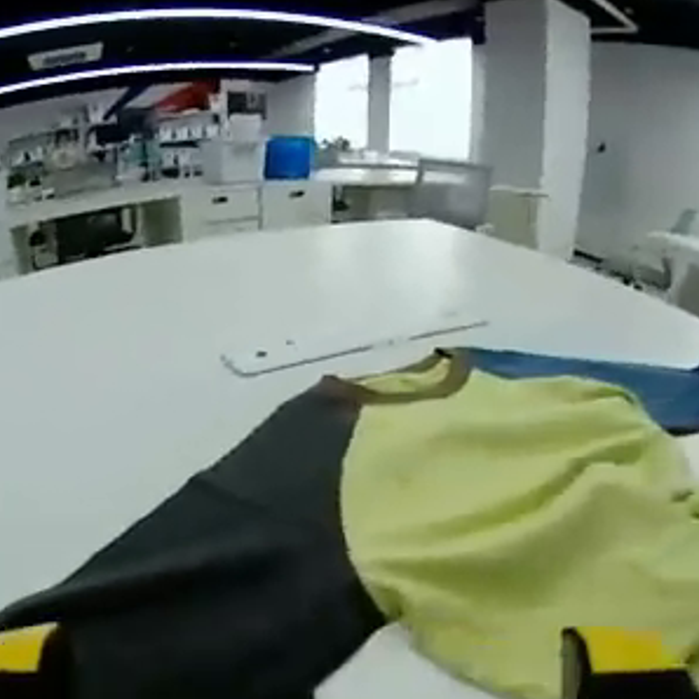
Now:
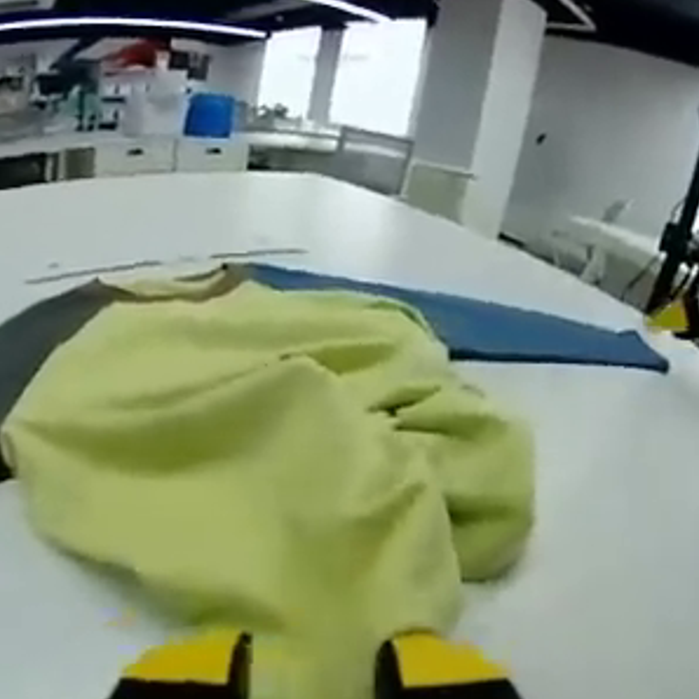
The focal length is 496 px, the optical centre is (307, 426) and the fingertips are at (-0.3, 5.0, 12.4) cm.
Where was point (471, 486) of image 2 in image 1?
out of view
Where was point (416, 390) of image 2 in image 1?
[686, 487]
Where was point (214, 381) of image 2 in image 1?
[537, 494]
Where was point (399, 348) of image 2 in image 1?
[648, 440]
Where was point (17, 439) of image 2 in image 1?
[388, 583]
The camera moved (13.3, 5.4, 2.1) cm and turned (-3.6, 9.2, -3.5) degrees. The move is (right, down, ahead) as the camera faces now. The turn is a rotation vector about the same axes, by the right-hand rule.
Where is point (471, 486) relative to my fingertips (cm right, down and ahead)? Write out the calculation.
Same point in image 1: out of view, so can't triangulate
Estimated depth ≈ 19.2 cm
Right of the camera ≈ 6.6 cm
Down from the camera ≈ 2.4 cm
From the fingertips = (right, down, depth) − fingertips = (6.6, 2.4, 19.2) − (-0.3, 5.0, 12.4) = (6.9, -2.6, 6.8) cm
If I closed now, would that point be between the fingertips? no
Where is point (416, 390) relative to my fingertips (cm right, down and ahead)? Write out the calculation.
Same point in image 1: (686, 487)
Lens distortion: too large to triangulate
Estimated depth ≈ 23.9 cm
Right of the camera = (x − centre x) × depth ÷ focal length = (416 − 307) × 23.9 ÷ 496 = 5.3 cm
Down from the camera = (y − centre y) × depth ÷ focal length = (390 − 426) × 23.9 ÷ 496 = -1.7 cm
From the fingertips = (right, down, depth) − fingertips = (5.3, -1.7, 23.9) − (-0.3, 5.0, 12.4) = (5.6, -6.7, 11.5) cm
If I closed now, would that point be between the fingertips? no
